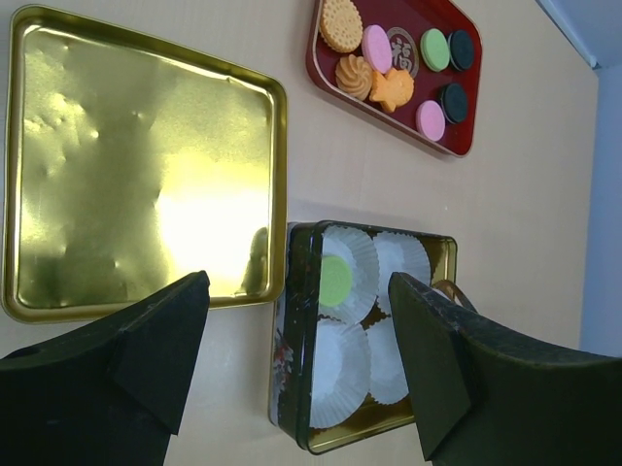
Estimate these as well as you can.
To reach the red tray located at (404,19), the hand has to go right.
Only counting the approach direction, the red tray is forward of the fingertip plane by 34.8 cm.
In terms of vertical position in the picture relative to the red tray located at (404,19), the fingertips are further down.
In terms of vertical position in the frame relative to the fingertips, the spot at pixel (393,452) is further down.
